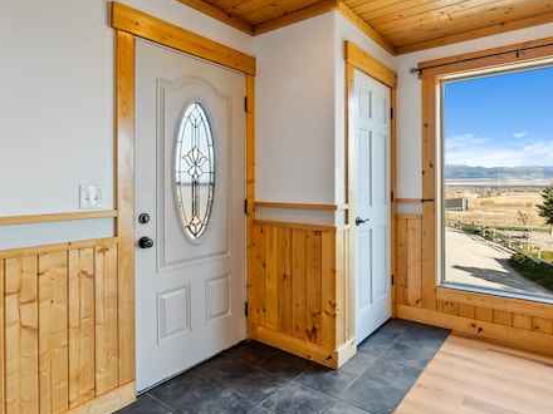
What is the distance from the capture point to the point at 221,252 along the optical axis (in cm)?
269

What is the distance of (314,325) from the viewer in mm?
2623

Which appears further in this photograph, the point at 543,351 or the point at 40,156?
the point at 543,351

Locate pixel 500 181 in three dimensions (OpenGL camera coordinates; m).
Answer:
(1.85, 0.22, -3.01)

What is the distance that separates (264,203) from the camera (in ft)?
9.26

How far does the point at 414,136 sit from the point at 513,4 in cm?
117

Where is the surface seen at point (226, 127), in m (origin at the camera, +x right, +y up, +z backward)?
(-0.36, 0.58, -2.65)

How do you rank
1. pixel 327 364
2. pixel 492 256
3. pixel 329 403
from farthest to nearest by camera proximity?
pixel 492 256, pixel 327 364, pixel 329 403

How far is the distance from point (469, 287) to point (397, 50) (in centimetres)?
215

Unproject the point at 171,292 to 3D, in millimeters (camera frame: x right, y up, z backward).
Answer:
(-657, -535, -2383)

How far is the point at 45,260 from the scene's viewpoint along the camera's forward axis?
1783 mm

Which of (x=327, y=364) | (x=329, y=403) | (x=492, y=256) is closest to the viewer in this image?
(x=329, y=403)

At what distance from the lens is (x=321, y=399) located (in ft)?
7.12

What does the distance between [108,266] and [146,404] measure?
0.80 m

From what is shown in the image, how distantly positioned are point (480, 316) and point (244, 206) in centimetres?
209

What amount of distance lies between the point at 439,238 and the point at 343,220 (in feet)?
3.85

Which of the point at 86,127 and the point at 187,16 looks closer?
the point at 86,127

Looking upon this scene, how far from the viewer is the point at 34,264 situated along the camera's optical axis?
1.75m

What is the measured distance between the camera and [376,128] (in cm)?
301

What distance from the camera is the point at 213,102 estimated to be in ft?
8.32

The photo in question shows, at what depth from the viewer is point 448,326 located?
10.3ft

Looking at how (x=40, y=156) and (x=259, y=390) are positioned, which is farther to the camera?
(x=259, y=390)

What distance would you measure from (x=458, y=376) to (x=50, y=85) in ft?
9.34
